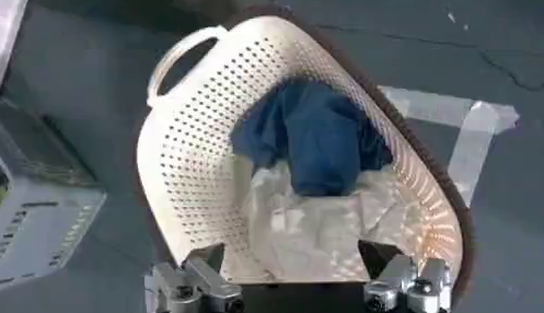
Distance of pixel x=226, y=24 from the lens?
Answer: Roughly 46.5 cm.
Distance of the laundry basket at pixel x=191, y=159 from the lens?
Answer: Roughly 59.2 cm.
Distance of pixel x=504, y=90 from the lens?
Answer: Roughly 50.7 cm.
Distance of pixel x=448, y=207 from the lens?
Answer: Roughly 34.4 cm.
